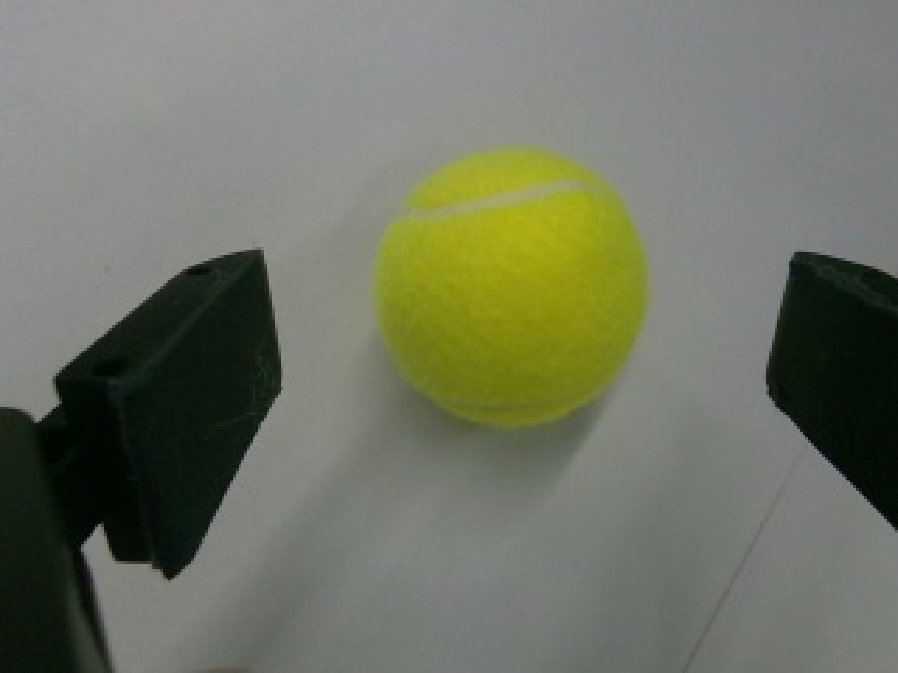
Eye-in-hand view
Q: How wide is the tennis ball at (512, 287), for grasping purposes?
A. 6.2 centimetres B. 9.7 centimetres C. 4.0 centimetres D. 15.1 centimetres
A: A.
